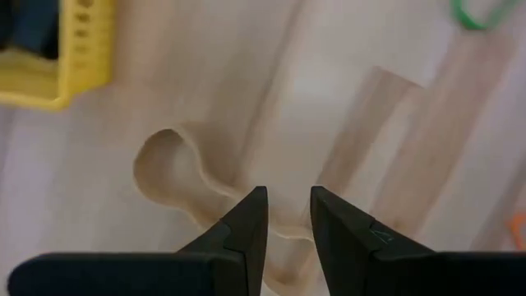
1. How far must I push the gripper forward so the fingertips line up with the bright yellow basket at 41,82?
roughly 3.7 cm
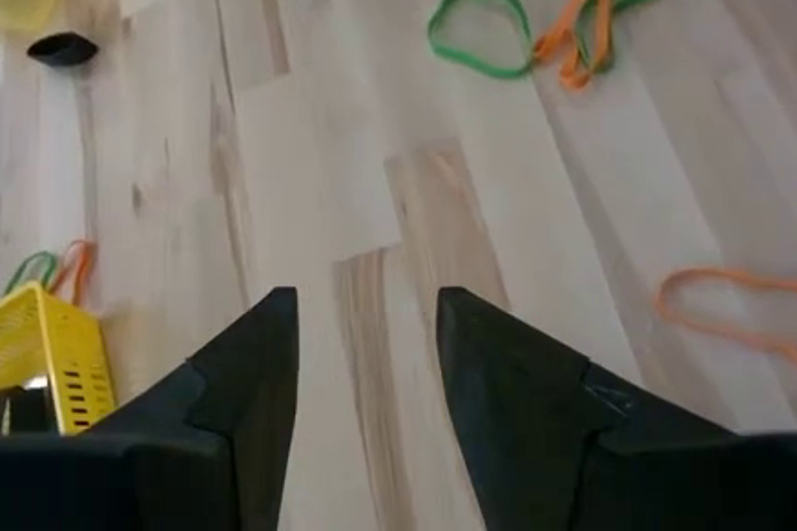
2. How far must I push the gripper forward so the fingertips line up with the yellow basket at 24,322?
roughly 22.2 cm
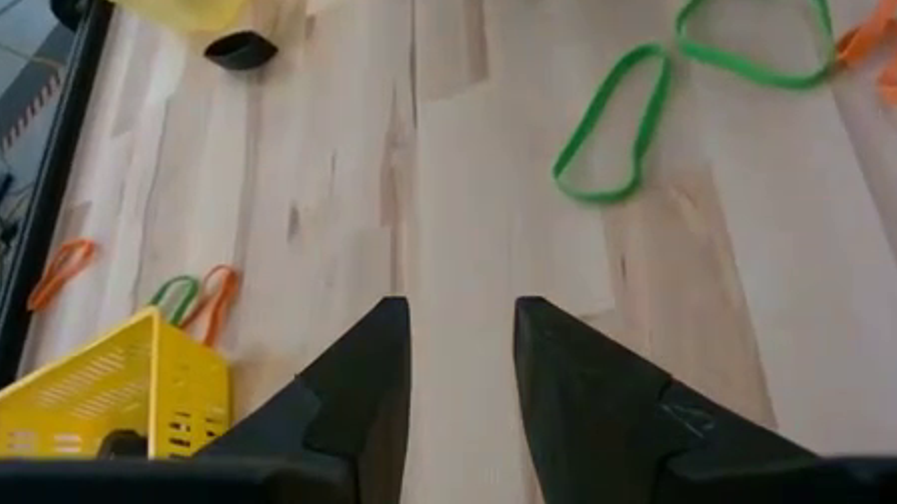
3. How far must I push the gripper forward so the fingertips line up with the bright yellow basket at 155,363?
roughly 15.9 cm
